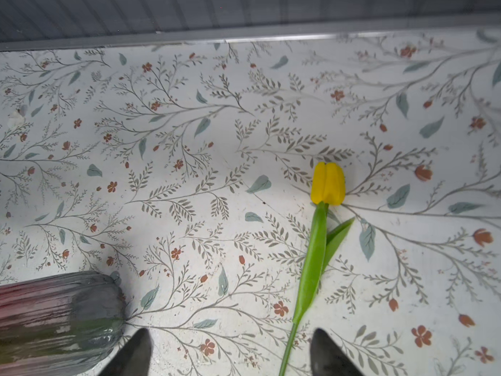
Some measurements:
Q: Gripper needs to go left or right to reach the vase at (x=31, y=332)? Use a full sentence.
A: In this image, the vase sits on the gripper's left.
Q: Check: the orange-tinged yellow flower at (x=328, y=176) lies to the left of the end effector?
A: nope
Q: Compute the distance along the gripper's forward axis from the finger tips to the vase. Answer in cm. Use a full sentence.
A: The gripper's remaining advance to be level with the vase is 7.2 centimetres.
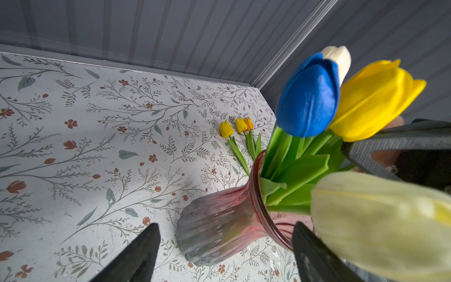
Q: Gripper needs to go left or right to reach the blue tulip at (x=307, y=105)? Use a full sentence.
A: In this image, the blue tulip at (x=307, y=105) sits on the gripper's right.
Q: Check: the white tulip at (x=382, y=221) lies to the left of the end effector?
A: nope
Q: Compute the distance along the gripper's forward axis from the finger tips to the blue tulip at (x=307, y=105). Answer in cm. Use a full sentence.
A: The gripper's remaining advance to be level with the blue tulip at (x=307, y=105) is 1.9 centimetres.
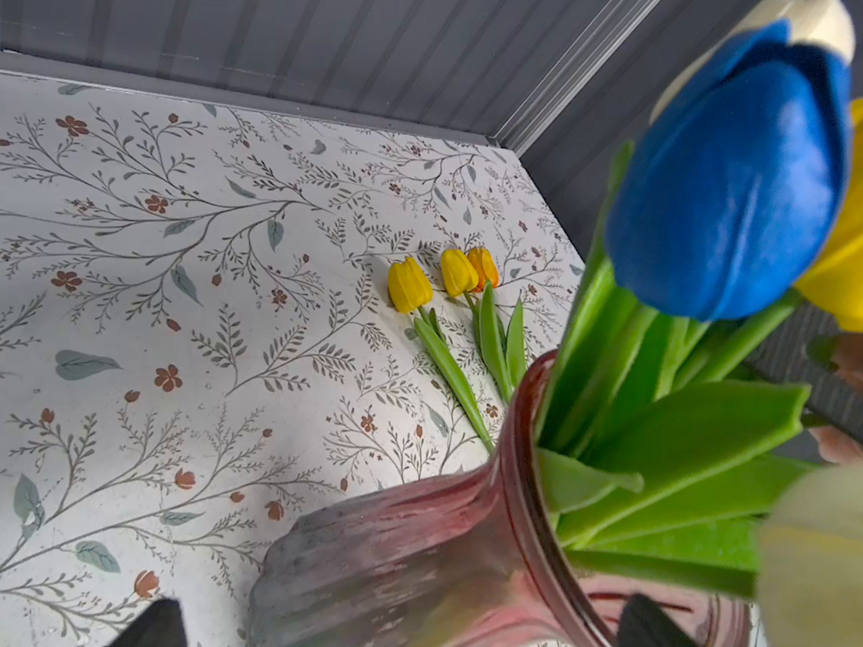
Q: Gripper needs to go left or right to reach the blue tulip? Use a full sentence.
A: In this image, the blue tulip sits on the gripper's right.
Q: Compute the distance along the gripper's forward axis from the finger tips to the vase. Answer in cm. Use a full sentence.
A: The gripper's remaining advance to be level with the vase is 7.1 centimetres.
